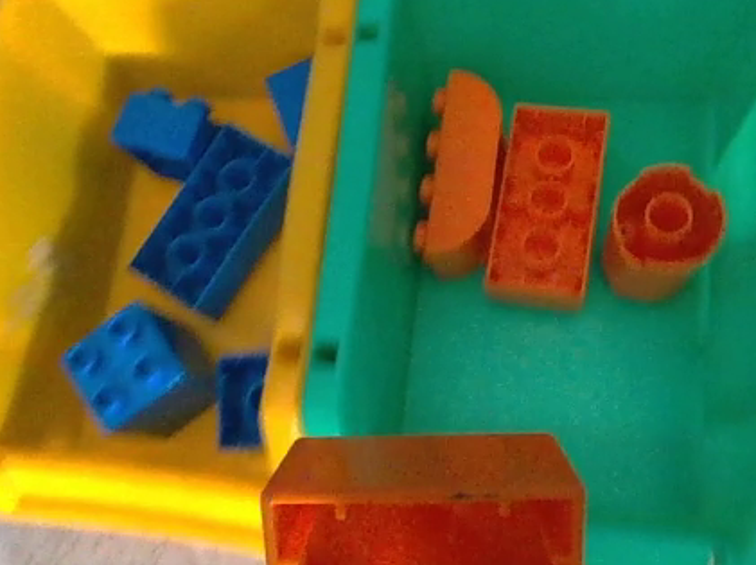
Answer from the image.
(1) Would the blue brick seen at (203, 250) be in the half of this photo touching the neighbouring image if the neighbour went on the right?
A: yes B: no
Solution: B
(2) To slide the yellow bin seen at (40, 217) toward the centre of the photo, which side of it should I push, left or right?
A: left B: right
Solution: A
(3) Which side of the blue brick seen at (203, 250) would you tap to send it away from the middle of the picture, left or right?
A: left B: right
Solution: B
